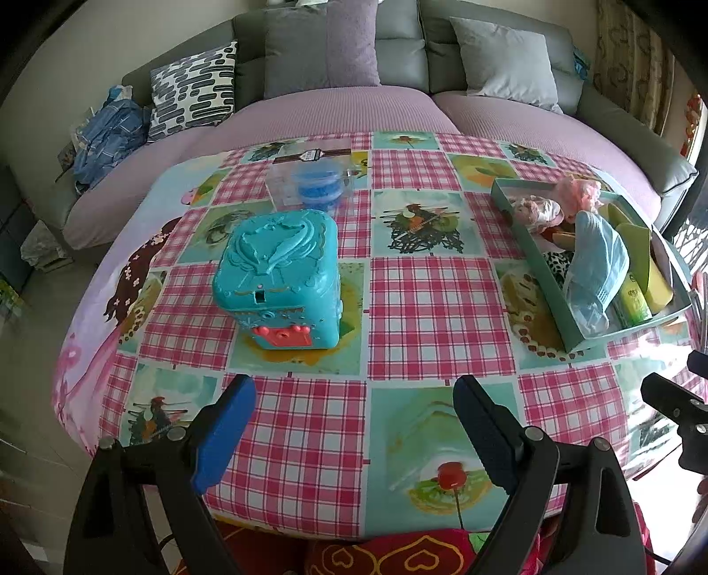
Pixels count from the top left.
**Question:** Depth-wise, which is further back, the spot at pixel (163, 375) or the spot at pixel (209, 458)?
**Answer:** The spot at pixel (163, 375)

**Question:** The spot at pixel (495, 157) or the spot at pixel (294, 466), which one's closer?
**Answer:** The spot at pixel (294, 466)

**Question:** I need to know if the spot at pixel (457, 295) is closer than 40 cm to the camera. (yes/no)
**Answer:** Yes

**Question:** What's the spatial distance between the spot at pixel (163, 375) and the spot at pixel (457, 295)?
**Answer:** 29.3 cm

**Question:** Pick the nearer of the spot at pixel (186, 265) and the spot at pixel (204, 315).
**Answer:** The spot at pixel (204, 315)

